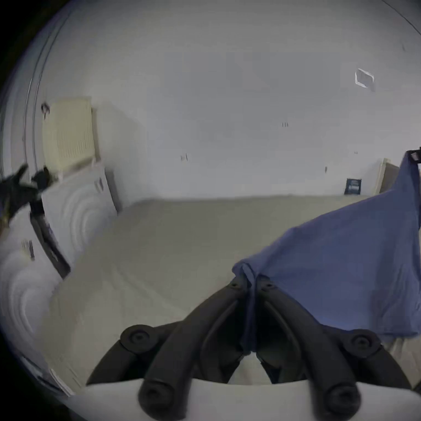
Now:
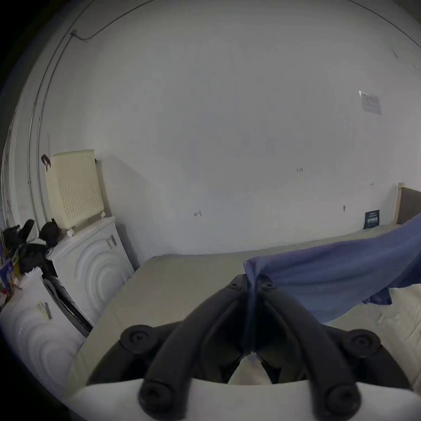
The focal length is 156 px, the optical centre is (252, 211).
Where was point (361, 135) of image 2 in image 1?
[351, 105]
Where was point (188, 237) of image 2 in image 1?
[173, 181]
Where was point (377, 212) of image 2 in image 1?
[359, 181]
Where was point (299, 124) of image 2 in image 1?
[290, 84]
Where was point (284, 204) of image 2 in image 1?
[267, 154]
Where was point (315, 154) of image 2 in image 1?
[302, 113]
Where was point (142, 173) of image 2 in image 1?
[135, 118]
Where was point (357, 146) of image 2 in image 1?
[346, 114]
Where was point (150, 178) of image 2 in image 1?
[142, 123]
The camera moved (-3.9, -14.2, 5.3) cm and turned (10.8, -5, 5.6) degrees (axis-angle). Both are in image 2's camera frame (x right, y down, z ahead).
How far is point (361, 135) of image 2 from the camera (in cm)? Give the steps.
Match in image 1: (351, 105)
Lens distortion: too large to triangulate
Depth ≈ 81.9 cm
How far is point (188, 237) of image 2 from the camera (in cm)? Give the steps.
Match in image 1: (173, 181)
Lens distortion: too large to triangulate
Depth ≈ 95.6 cm
